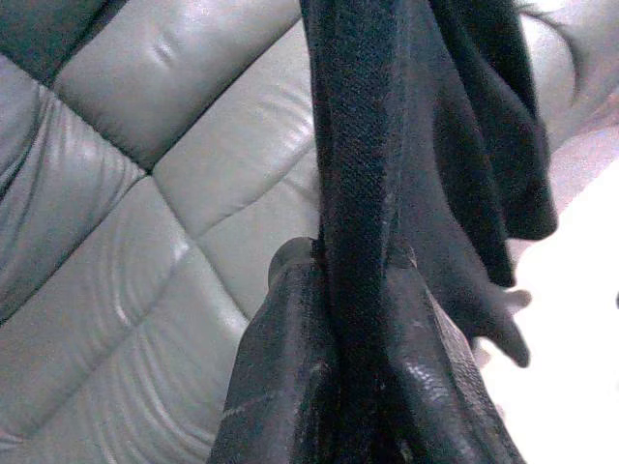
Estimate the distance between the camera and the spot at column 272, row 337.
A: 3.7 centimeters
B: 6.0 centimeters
B
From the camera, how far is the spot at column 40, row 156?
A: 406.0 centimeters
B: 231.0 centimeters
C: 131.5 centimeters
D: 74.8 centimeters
D
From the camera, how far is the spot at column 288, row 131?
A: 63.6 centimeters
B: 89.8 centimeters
A
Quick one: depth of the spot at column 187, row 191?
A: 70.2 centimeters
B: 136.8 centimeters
A
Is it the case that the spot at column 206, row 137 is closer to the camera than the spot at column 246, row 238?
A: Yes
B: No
B
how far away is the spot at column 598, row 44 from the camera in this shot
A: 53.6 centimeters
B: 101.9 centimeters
A
